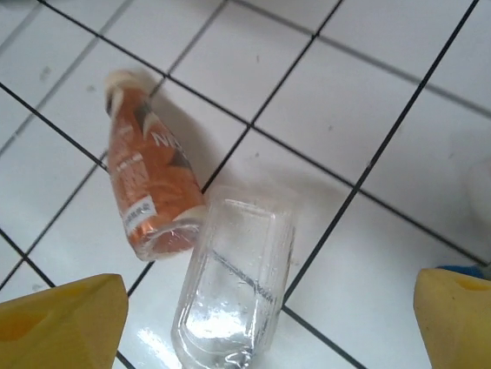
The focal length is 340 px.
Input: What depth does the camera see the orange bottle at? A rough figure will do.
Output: 225 millimetres.
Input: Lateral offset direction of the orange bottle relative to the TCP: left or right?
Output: Left.
